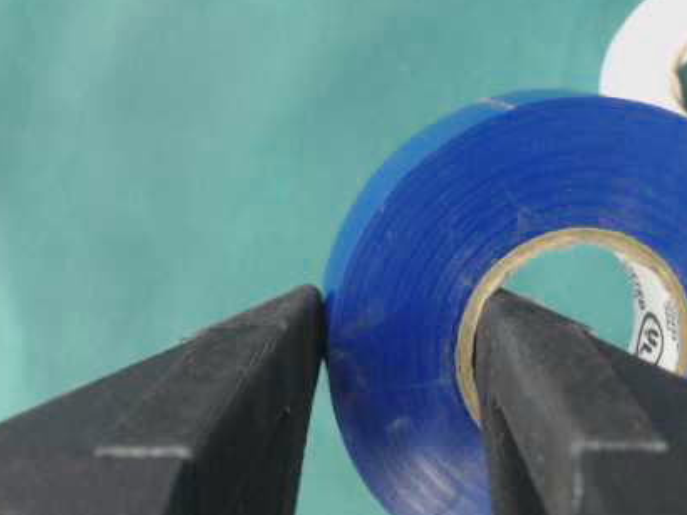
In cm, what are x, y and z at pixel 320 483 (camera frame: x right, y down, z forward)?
(-0.8, 8.1, 38.7)

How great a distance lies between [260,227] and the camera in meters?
0.387

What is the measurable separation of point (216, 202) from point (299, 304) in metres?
0.250

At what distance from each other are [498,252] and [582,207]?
13mm

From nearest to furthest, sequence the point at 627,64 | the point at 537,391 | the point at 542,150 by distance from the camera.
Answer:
the point at 537,391 < the point at 542,150 < the point at 627,64

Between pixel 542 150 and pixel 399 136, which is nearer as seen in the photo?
pixel 542 150

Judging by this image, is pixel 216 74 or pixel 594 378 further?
pixel 216 74

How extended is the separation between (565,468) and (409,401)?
53 mm

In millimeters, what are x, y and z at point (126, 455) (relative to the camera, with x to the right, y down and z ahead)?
(-18, 16, 89)

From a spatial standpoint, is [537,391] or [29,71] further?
[29,71]

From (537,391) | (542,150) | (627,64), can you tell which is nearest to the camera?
(537,391)

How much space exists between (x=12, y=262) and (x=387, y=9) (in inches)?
6.28

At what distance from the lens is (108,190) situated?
38.8 cm

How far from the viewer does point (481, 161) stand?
0.140 metres

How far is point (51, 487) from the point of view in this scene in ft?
0.274

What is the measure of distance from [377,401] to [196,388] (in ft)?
0.140

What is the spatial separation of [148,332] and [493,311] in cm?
26.8

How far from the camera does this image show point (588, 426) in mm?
93

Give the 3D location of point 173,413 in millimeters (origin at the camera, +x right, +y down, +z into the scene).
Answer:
(-15, 14, 99)

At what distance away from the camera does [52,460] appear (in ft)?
0.289

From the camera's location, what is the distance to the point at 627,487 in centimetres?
8.1

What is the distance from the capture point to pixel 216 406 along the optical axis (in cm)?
10.2

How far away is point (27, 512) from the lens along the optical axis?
3.18 inches
